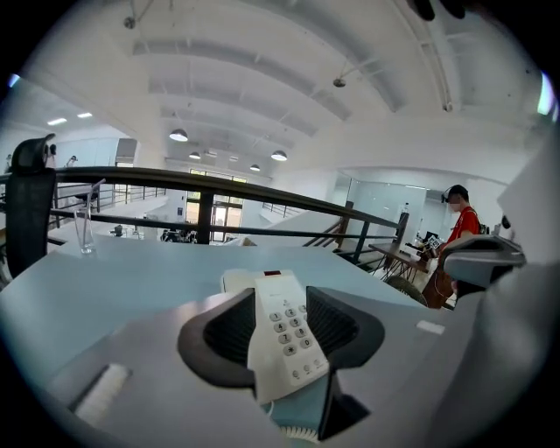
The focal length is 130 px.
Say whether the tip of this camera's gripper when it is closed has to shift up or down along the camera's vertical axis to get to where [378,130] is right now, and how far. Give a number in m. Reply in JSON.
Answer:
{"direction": "up", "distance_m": 2.307}

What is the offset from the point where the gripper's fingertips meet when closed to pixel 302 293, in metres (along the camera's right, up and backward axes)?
(0.038, -0.090, -0.135)

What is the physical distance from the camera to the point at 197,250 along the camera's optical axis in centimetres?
43.2

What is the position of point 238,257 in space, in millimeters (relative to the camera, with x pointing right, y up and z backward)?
(-148, -128, -460)

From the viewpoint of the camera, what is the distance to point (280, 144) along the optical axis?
17.873ft

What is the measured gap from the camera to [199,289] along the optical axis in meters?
0.27

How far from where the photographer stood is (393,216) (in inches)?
138.80

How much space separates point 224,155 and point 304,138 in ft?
12.69

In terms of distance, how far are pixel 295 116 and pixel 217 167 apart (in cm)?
445.9

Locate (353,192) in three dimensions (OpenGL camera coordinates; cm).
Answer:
(295.5, 123.1, -481.8)

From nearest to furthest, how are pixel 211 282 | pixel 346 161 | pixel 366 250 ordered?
pixel 211 282 → pixel 366 250 → pixel 346 161

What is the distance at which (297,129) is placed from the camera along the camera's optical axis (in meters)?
4.08

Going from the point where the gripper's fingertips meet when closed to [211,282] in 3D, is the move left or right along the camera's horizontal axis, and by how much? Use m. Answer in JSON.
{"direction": "left", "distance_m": 0.182}

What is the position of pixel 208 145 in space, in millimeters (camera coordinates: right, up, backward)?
(-3343, 3660, -5304)

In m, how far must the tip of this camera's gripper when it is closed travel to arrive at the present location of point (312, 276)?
0.36

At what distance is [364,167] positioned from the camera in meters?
2.83

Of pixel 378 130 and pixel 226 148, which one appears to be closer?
pixel 378 130

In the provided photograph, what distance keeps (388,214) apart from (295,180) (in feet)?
12.49

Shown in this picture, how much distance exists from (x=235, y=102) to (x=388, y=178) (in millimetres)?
5397

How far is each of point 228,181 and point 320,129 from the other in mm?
5025

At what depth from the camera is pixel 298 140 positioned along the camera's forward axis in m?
5.07

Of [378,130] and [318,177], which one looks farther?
[318,177]

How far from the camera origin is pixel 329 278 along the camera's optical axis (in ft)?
1.40

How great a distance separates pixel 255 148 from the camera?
5941 mm

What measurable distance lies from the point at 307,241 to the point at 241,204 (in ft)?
18.54

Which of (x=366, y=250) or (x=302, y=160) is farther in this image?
(x=302, y=160)

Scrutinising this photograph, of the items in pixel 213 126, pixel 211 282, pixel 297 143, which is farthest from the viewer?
pixel 297 143
